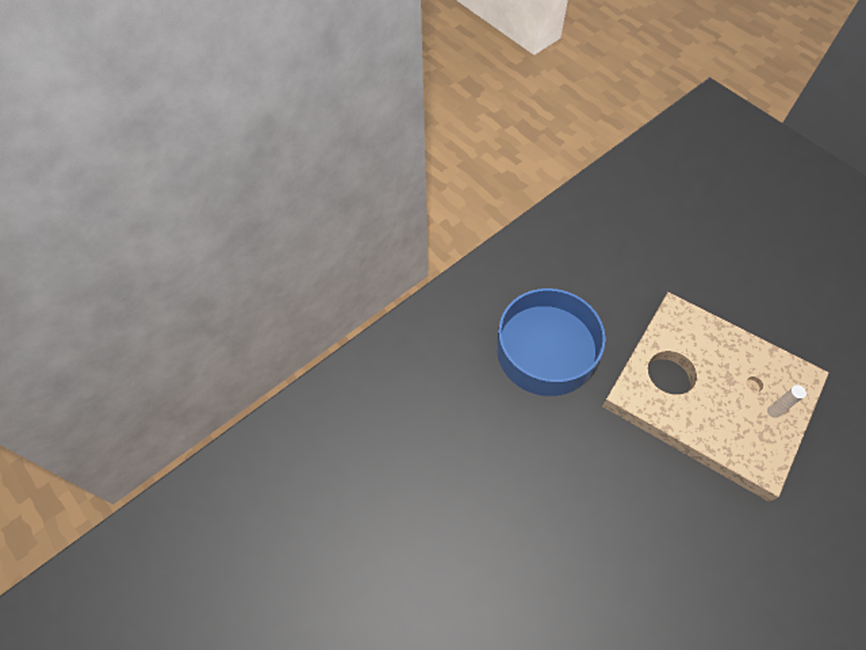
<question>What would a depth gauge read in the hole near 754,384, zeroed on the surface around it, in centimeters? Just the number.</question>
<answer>0.5</answer>
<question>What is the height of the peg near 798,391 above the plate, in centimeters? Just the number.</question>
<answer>2.7</answer>
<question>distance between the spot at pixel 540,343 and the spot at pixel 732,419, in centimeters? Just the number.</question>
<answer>10.7</answer>
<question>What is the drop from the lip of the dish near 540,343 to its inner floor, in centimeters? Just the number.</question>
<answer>1.7</answer>
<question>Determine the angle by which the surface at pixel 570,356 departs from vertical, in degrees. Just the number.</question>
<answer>90</answer>
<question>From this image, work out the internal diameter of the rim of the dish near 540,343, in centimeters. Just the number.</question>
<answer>5.5</answer>
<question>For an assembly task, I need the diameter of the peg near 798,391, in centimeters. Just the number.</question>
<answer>0.7</answer>
